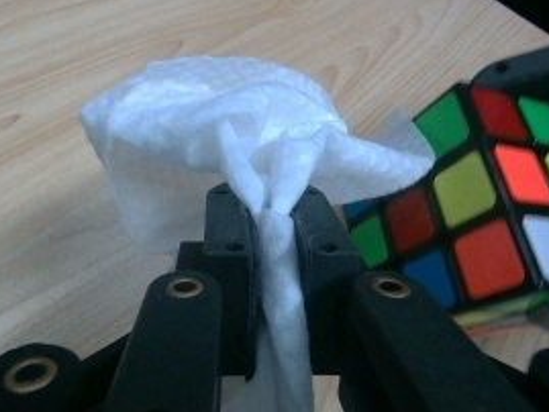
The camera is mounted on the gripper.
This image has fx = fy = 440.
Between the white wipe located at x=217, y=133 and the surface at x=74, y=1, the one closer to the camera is the white wipe located at x=217, y=133.
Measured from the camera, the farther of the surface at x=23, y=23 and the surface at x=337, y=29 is the surface at x=337, y=29.
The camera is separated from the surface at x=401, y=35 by 31.5 cm.
